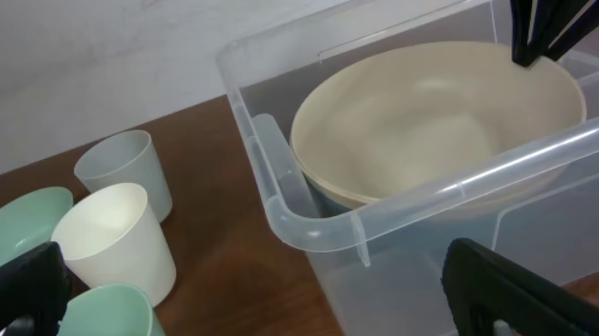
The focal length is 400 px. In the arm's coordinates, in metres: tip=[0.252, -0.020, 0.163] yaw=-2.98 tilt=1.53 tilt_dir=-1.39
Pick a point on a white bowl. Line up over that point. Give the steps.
White bowl: pixel (435, 104)
Where the gripper would land: below the picture
Error right in the picture ≈ 0.132 m
Error up in the picture ≈ 0.265 m
Picture right, in the arm's axes = (cos(yaw), sin(yaw)) = (cos(-2.98), sin(-2.98)) = (-0.987, -0.161)
Picture up, in the arm's axes = (-sin(yaw), cos(yaw)) = (0.161, -0.987)
Move = error right × picture right + error up × picture up = 0.132 × (-0.987, -0.161) + 0.265 × (0.161, -0.987) = (-0.088, -0.283) m
Goal = tip + move = (0.252, -0.020) + (-0.088, -0.283) = (0.164, -0.303) m
Distance to move = √((-0.088)² + (-0.283)²) = 0.296 m
Lined up already (within 0.02 m)? 0.296 ≥ 0.02, so no
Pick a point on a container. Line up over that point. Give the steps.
Container: pixel (568, 229)
Where the gripper would land: below the picture
Error right in the picture ≈ 0.132 m
Error up in the picture ≈ 0.084 m
Picture right, in the arm's axes = (cos(yaw), sin(yaw)) = (cos(-2.98), sin(-2.98)) = (-0.987, -0.161)
Picture up, in the arm's axes = (-sin(yaw), cos(yaw)) = (0.161, -0.987)
Move = error right × picture right + error up × picture up = 0.132 × (-0.987, -0.161) + 0.084 × (0.161, -0.987) = (-0.117, -0.104) m
Goal = tip + move = (0.252, -0.020) + (-0.117, -0.104) = (0.135, -0.124) m
Distance to move = √((-0.117)² + (-0.104)²) = 0.157 m
Lined up already (within 0.02 m)? 0.157 ≥ 0.02, so no
